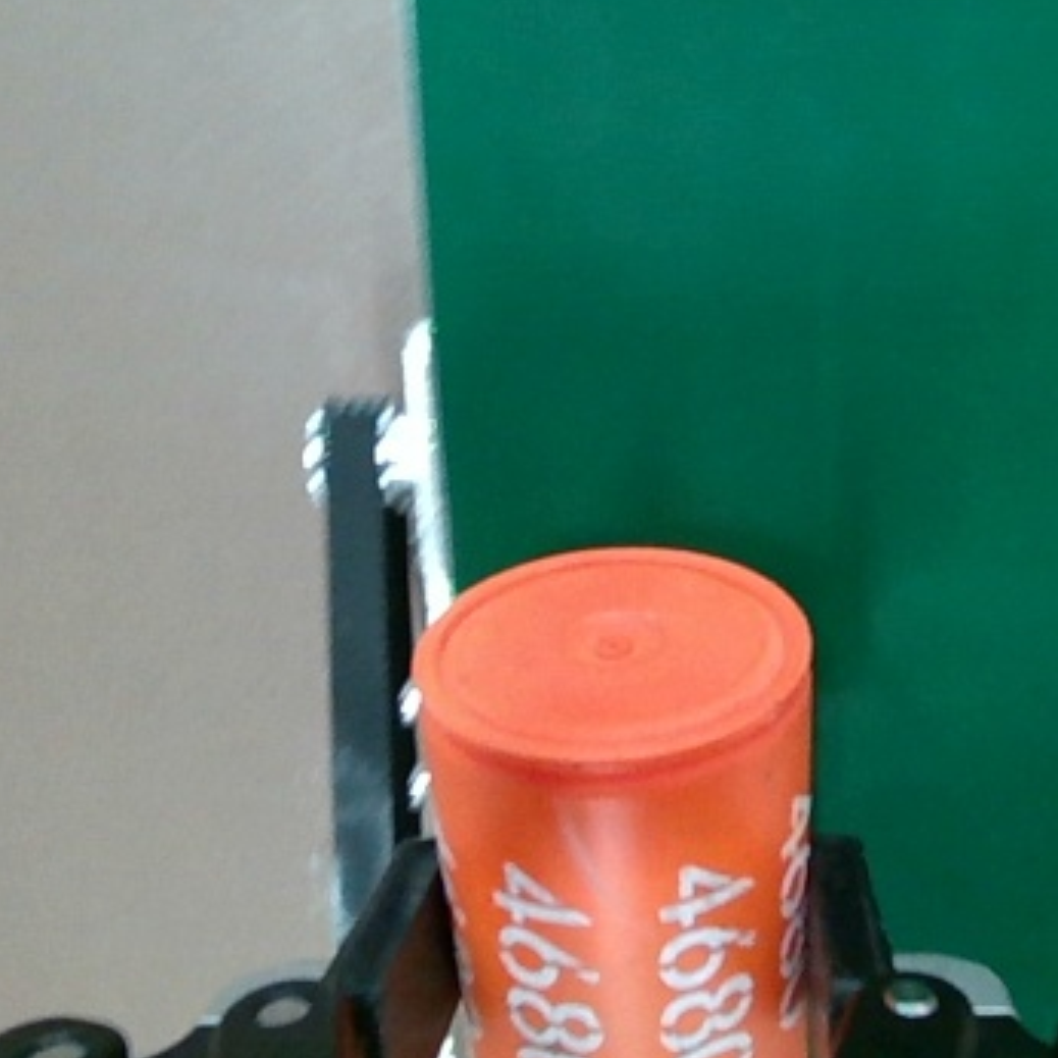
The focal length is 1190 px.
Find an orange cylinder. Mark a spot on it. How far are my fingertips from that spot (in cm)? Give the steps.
Where the fingertips would meet: at (632, 901), depth ≈ 16.4 cm
Orange cylinder: at (619, 692), depth ≈ 12.6 cm
Ahead = object depth − fingertip depth = 12.6 − 16.4 = -3.8 cm
Right of the fingertips ≈ 0.1 cm
Down from the fingertips ≈ -3.7 cm
Straight-line distance = √(ahead² + right² + down²) = √((-3.8)² + 0.1² + (-3.7)²) = 5.3 cm
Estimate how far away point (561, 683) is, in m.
0.129
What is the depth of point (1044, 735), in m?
0.190
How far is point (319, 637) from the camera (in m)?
0.252
